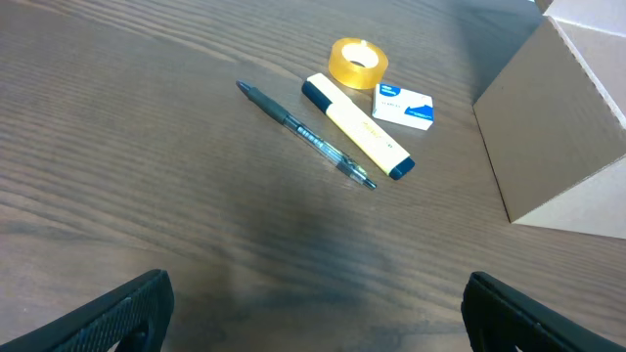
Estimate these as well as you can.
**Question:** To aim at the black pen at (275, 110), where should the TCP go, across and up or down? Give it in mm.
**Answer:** 32 millimeters left, then 7 millimeters up

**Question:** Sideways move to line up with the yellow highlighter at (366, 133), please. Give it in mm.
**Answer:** 41 millimeters right

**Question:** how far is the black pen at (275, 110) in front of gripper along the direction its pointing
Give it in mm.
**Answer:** about 181 millimeters

